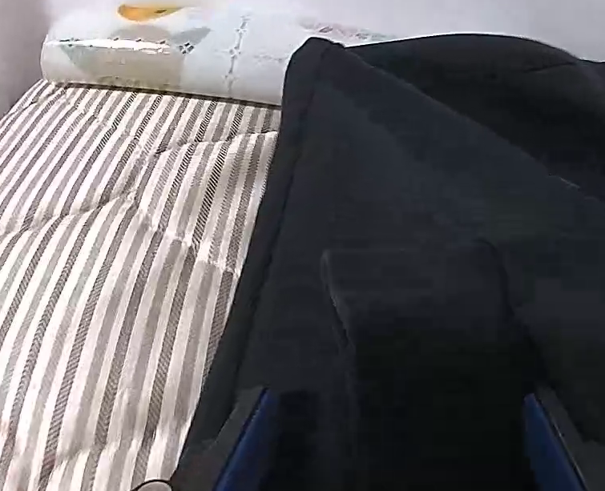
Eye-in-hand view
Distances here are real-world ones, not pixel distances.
Distance, pixel [381, 42] to pixel [376, 416]? No need to be exact.
8 inches
Depth of pixel [546, 237] from the viewer? No need to be exact.
7 inches
Pixel [381, 42] — depth? No need to be exact.
10 inches
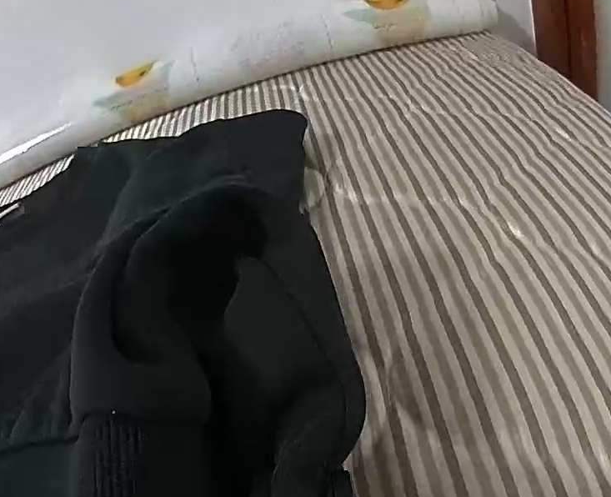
Distance, pixel [187, 402] to pixel [185, 238]? No need to be exact.
2 inches
Depth of pixel [185, 238] from the viewer? No need to be exact.
6 inches
Pixel [187, 402] — depth? No need to be exact.
5 inches
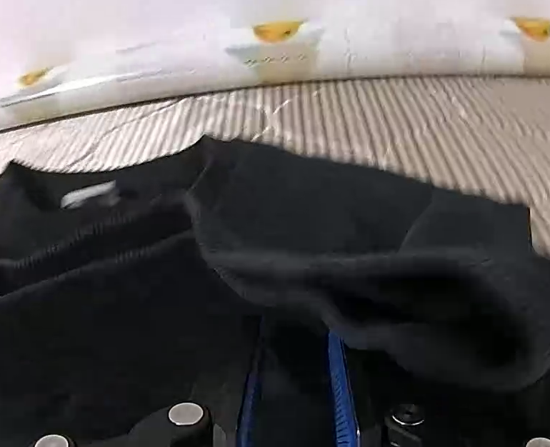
Distance, pixel [103, 40] to pixel [526, 102]? No need to be exact.
16 inches
Depth of pixel [103, 40] from the viewer? No need to be exact.
16 inches
Pixel [396, 188] — depth? No need to be exact.
10 inches
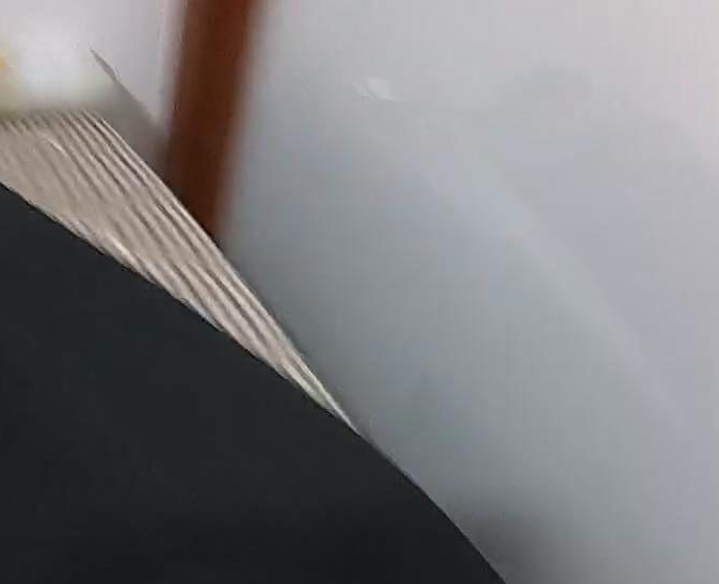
Distance, pixel [145, 69] to pixel [413, 410]? No need to be exact.
15 inches
Depth of pixel [67, 158] from the viewer? No need to be exact.
16 inches
Pixel [447, 43] — depth? No need to be exact.
14 inches
